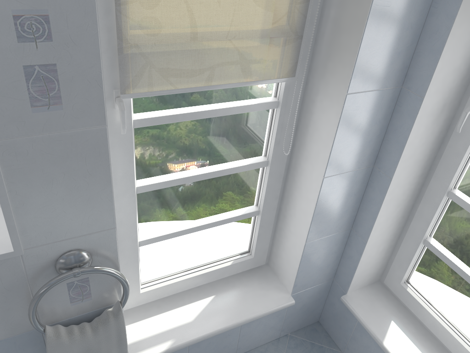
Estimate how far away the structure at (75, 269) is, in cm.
122.7
